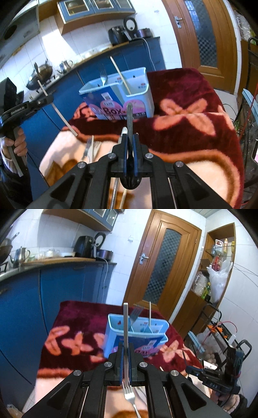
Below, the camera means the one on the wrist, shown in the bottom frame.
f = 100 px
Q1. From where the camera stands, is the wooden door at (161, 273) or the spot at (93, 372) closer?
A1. the spot at (93, 372)

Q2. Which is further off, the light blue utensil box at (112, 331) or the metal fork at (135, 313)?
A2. the metal fork

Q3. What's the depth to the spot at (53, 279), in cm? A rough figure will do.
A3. 44 cm

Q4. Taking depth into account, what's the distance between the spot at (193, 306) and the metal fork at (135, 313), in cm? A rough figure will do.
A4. 110 cm

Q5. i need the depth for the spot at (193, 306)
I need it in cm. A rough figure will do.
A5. 101 cm

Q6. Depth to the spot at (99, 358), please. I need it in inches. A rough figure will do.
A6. 10 in

